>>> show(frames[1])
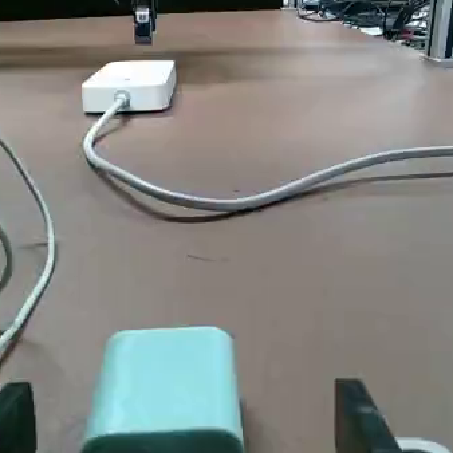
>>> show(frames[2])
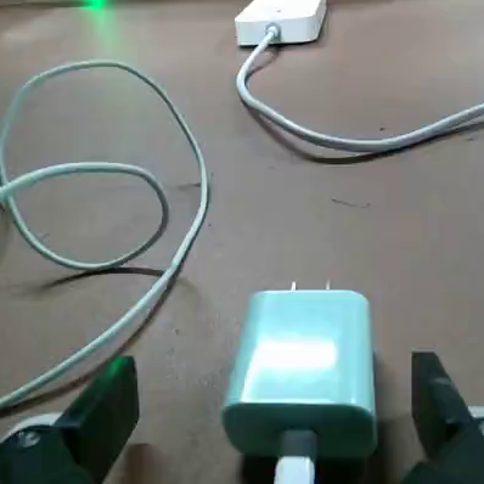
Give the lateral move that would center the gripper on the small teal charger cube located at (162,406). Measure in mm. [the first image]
6 to the left
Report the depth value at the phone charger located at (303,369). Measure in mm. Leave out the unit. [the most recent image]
131
